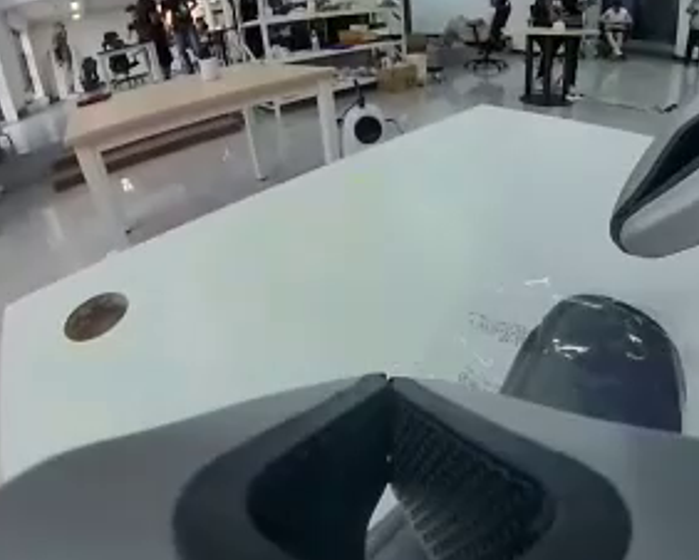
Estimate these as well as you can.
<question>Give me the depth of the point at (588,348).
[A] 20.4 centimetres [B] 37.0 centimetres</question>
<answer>A</answer>
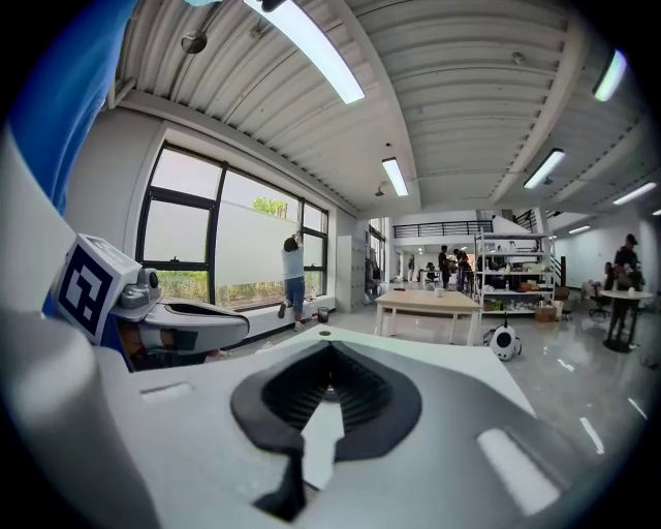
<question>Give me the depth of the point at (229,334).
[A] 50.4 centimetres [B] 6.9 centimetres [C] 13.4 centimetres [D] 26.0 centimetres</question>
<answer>C</answer>
